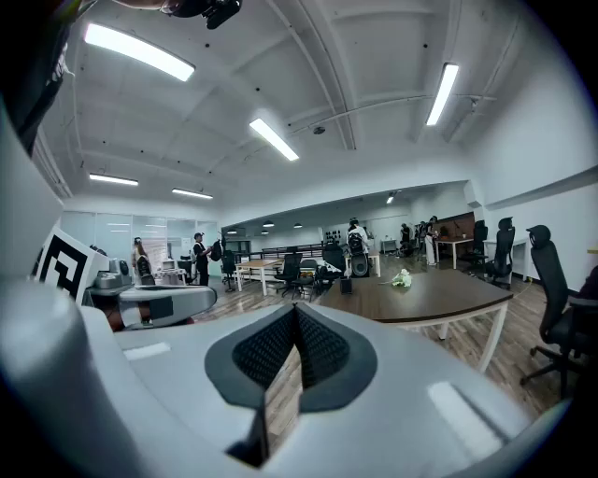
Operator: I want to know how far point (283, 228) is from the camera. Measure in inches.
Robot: 242.5
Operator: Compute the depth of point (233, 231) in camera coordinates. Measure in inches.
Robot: 241.4
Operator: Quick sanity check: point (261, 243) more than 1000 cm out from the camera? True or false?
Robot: False.
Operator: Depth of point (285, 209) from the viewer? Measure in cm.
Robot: 433.5
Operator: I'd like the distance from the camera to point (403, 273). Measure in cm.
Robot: 106.1
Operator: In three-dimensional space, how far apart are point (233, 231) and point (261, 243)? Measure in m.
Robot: 1.403
